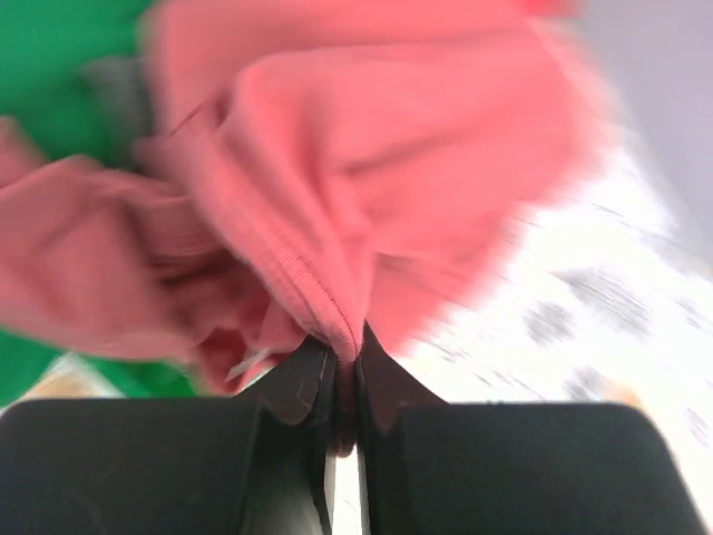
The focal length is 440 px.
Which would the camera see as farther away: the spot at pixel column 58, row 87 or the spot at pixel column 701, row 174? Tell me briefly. That would be the spot at pixel column 701, row 174.
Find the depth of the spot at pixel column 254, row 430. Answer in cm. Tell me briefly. Somewhere near 4.1 cm.
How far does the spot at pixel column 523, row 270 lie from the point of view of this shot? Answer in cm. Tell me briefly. That's 41.4 cm.
